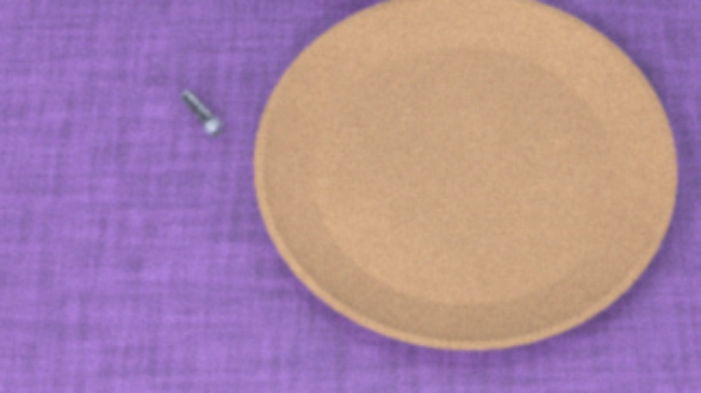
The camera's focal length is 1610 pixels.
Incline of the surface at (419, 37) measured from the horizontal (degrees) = 21
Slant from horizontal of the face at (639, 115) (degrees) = 27
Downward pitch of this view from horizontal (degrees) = 60
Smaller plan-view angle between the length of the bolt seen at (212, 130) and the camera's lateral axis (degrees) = 53
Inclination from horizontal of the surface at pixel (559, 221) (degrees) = 0
